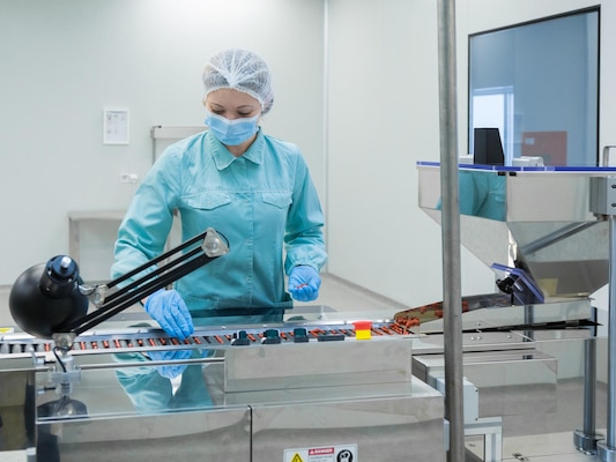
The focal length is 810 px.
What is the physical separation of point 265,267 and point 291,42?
537 cm

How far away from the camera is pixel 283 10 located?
7163 millimetres

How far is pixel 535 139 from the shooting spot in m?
4.22

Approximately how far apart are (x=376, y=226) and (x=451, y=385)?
17.2 feet

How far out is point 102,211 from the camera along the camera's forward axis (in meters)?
6.69

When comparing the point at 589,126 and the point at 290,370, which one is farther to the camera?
the point at 589,126

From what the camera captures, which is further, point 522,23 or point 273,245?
point 522,23

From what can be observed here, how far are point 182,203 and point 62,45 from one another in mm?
5007

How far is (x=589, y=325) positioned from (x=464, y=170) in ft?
1.66

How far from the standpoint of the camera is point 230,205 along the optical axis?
2091 millimetres

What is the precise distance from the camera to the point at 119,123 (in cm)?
675

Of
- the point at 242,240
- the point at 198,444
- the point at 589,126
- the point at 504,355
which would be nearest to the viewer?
the point at 198,444

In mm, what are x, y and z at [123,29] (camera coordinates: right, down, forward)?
(-1536, -1675, 6734)

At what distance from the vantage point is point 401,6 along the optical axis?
5.61 meters

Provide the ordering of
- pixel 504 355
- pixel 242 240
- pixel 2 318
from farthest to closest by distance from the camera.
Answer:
pixel 2 318 → pixel 242 240 → pixel 504 355

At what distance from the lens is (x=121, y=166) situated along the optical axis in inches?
267

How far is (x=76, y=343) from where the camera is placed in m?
1.53

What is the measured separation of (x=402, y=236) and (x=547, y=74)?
6.08 feet

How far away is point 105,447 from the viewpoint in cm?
107

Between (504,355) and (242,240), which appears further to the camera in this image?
(242,240)

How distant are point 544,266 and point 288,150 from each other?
0.91 meters

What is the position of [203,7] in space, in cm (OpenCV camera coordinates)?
(-89, -191, 694)

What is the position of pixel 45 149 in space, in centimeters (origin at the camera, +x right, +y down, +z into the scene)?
(-214, -66, 661)
